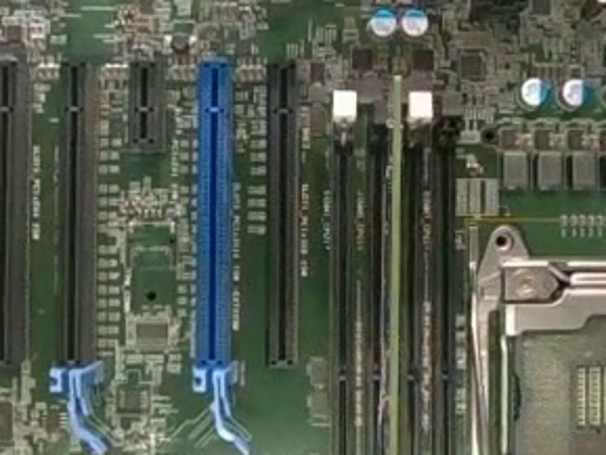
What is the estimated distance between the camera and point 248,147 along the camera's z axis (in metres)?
0.256

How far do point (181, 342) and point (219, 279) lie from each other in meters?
0.024

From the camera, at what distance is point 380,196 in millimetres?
253

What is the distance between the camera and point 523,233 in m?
0.253

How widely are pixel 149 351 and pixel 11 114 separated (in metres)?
0.083

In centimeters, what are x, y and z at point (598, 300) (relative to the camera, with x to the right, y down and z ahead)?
(8.9, 2.2, 24.5)

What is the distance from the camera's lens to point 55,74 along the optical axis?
0.258 metres

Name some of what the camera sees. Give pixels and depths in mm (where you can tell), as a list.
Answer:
- ram [397, 298]
- CPU socket [598, 395]: 250 mm

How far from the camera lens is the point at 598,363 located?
25.0cm

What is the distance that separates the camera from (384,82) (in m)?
0.253

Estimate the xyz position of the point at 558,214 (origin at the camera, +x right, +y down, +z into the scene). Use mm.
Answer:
(80, -4, 253)

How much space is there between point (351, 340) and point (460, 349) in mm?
34

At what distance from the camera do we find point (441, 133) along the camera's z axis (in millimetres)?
243

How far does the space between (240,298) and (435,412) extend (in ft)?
0.226

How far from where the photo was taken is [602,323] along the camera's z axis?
0.818 ft
